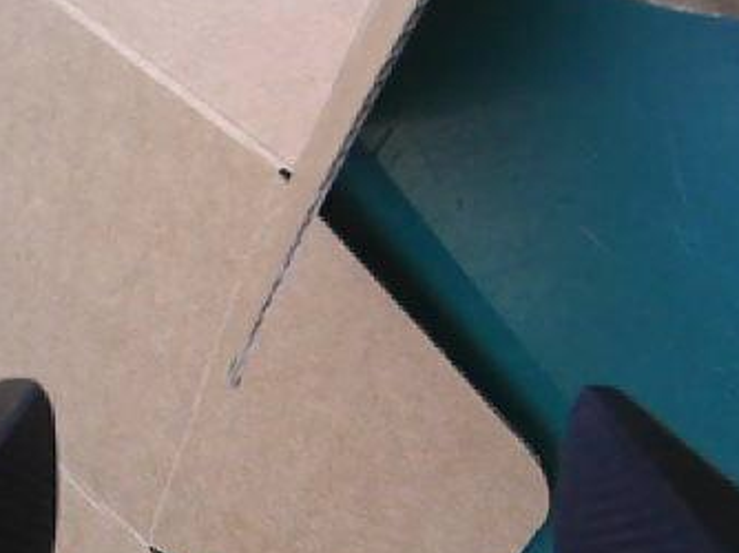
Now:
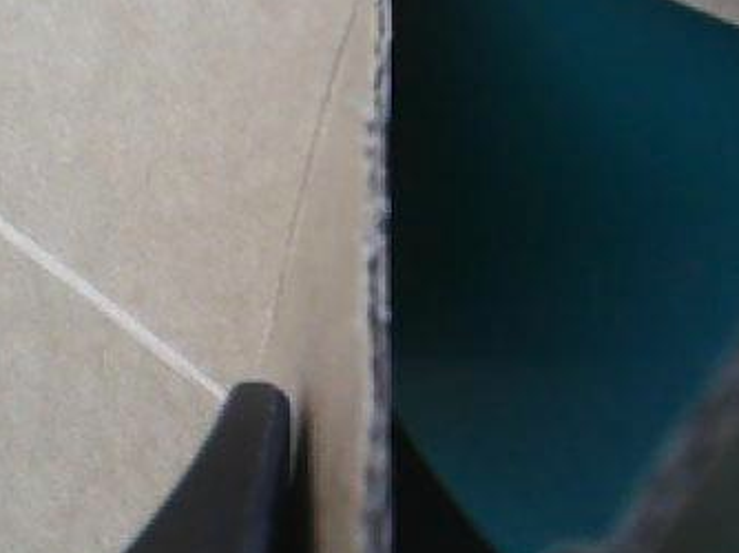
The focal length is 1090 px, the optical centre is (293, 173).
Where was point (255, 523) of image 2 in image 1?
on the gripper
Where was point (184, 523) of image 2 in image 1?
on the gripper
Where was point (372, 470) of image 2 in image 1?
on the gripper
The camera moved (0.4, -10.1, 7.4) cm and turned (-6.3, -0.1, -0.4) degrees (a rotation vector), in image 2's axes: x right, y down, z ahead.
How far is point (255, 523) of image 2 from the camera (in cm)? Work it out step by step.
Match in image 1: it moves with the camera, so can't triangulate
Depth ≈ 8.8 cm
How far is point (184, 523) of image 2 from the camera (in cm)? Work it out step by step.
Match in image 1: it moves with the camera, so can't triangulate
Depth ≈ 8.8 cm
